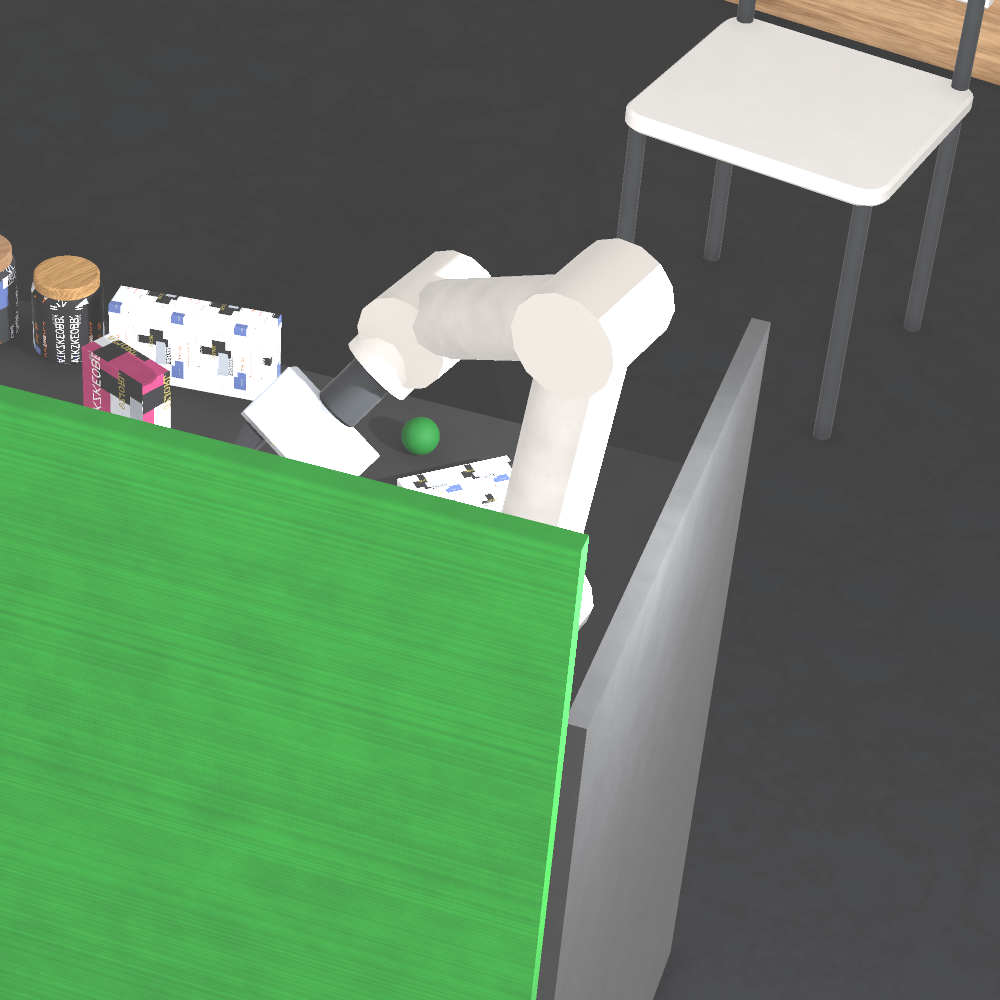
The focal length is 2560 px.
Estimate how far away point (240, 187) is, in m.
4.571
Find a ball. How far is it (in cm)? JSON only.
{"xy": [420, 435], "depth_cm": 268.8}
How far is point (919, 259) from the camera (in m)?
4.267
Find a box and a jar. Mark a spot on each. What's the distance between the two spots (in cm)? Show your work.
Box: pixel (200, 340), depth ≈ 273.9 cm
Jar: pixel (66, 308), depth ≈ 275.2 cm
Difference in the image plane ≈ 15.0 cm
Depth difference = 275.2 - 273.9 = 1.3 cm
Total distance = sqrt(difference in the image plane^2 + depth difference^2) = sqrt(15.0^2 + 1.3^2) = 15.1 cm
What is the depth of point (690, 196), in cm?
465.5
